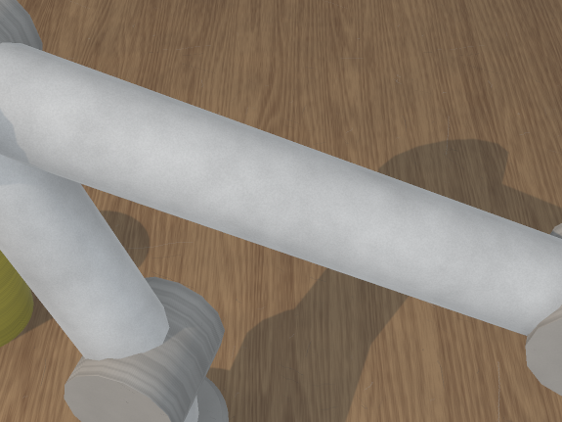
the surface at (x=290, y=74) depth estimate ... 89.9 cm
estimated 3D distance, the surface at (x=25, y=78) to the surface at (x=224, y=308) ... 31.9 cm
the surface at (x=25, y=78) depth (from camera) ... 40.1 cm
